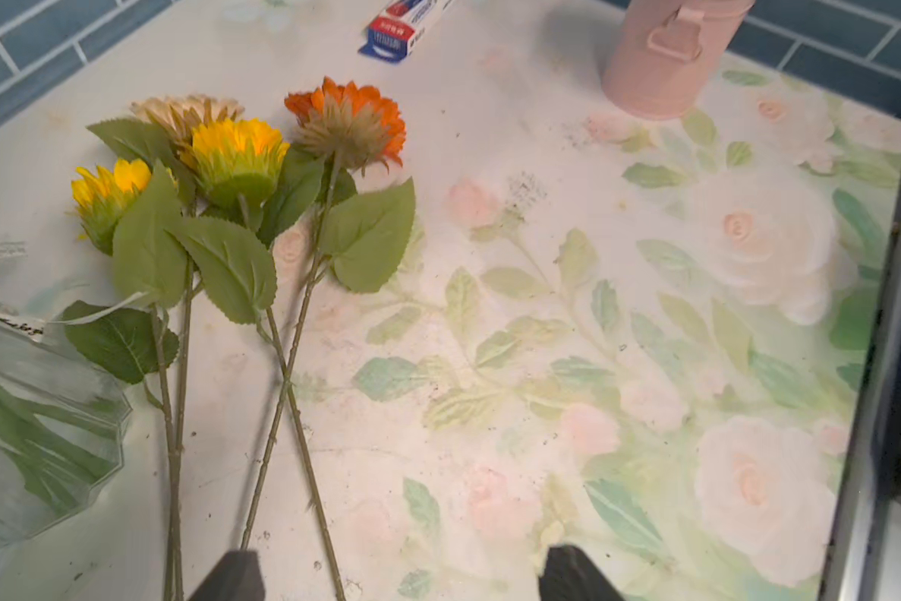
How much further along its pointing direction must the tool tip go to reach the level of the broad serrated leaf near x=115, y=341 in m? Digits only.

0.206

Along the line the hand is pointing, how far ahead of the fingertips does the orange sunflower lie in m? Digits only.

0.328

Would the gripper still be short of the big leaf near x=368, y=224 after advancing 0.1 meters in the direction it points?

yep

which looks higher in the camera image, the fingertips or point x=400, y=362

point x=400, y=362

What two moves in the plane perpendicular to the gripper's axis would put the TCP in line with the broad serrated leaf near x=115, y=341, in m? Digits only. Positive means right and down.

(-0.180, 0.099)

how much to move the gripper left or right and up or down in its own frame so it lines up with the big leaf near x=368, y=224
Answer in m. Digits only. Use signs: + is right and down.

(-0.025, 0.065)

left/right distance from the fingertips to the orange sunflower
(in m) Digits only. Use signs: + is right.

-0.036

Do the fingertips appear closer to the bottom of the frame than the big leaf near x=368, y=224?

yep

